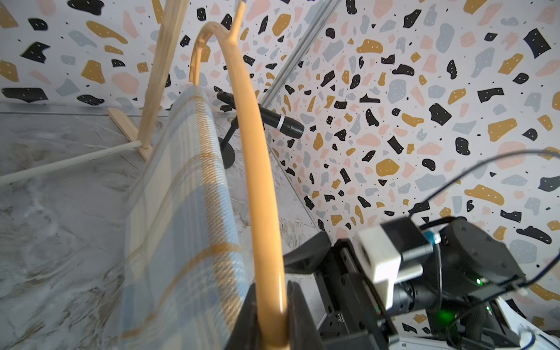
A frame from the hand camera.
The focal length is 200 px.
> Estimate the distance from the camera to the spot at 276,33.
608 millimetres
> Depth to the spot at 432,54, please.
511 millimetres
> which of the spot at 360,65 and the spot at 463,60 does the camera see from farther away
the spot at 360,65
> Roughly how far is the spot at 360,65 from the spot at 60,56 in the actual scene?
728 millimetres
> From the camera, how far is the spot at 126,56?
438 millimetres
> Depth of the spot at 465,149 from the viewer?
512 millimetres
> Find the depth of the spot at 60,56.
378 millimetres
